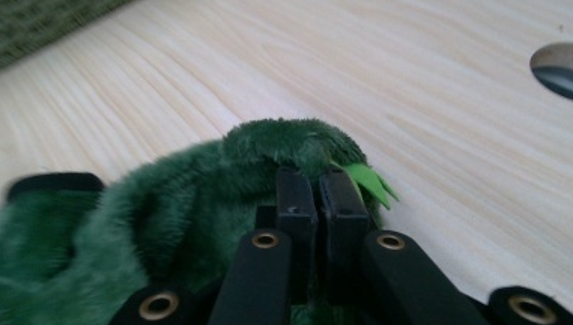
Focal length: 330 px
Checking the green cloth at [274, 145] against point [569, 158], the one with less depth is the green cloth at [274, 145].
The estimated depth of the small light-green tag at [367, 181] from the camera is 11.4 centimetres.
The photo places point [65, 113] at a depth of 20.6 centimetres.
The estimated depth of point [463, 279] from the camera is 13.6 centimetres.
